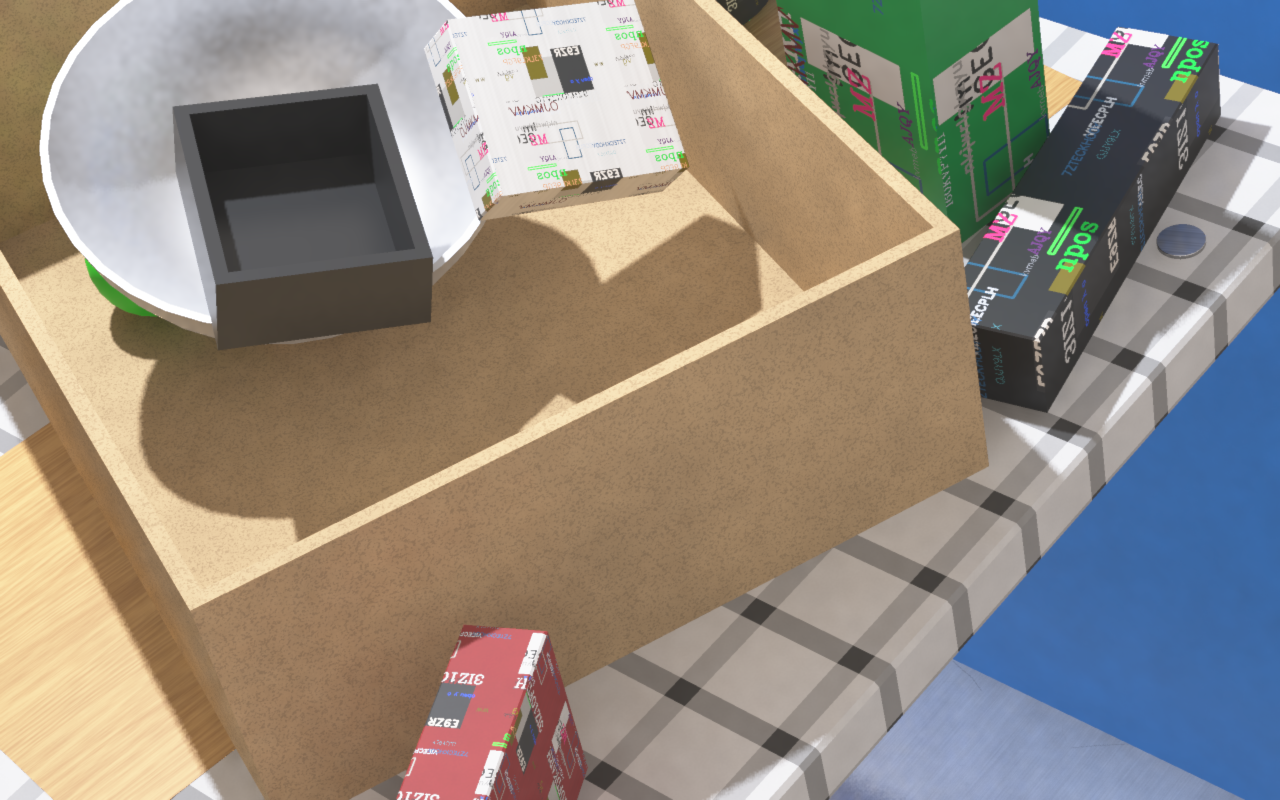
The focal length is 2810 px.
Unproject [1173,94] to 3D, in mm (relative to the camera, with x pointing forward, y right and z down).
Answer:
(1154, 219, -126)

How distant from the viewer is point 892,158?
116.0cm

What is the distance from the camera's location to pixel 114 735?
3.451ft

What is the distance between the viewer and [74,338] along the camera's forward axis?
1221 mm

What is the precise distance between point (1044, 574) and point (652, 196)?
0.867 m

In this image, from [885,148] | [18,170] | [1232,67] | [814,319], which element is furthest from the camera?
[1232,67]

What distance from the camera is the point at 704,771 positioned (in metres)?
0.991

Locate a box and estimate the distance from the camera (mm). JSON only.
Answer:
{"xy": [555, 107], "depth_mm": 1117}

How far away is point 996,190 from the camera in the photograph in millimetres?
1169

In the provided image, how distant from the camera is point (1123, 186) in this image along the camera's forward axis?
1118mm

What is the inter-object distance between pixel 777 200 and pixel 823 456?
152mm

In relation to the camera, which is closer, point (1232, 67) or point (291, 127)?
point (291, 127)

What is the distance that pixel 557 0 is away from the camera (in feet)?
4.251

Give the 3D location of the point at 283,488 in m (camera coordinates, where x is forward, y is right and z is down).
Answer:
(1.130, -0.144, 0.036)

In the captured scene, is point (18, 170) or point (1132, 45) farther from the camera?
point (18, 170)

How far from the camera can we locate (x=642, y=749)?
100.3 cm

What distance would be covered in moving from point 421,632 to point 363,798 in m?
0.073

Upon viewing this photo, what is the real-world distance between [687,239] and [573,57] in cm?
10.9
